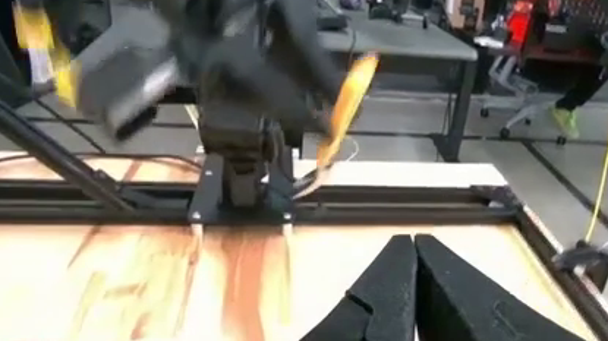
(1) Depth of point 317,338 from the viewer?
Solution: 0.061 metres
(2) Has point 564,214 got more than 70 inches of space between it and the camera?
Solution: yes
